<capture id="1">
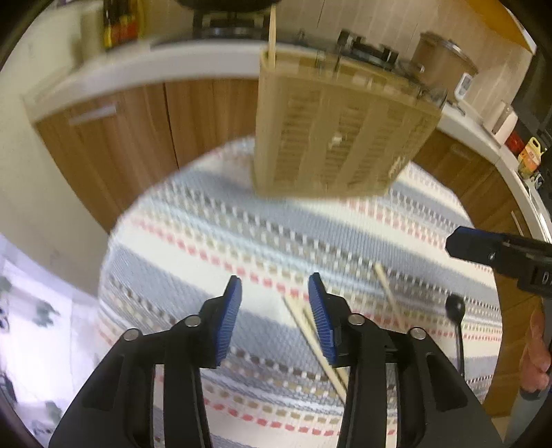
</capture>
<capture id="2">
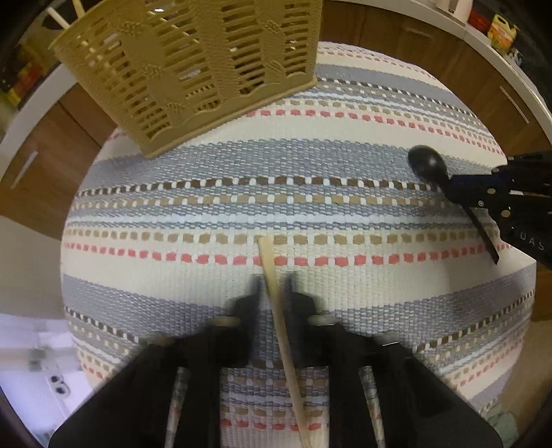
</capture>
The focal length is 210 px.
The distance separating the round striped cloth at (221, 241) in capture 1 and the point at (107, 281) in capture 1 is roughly thirteen centimetres.
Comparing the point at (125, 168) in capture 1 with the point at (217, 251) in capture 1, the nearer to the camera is the point at (217, 251) in capture 1.
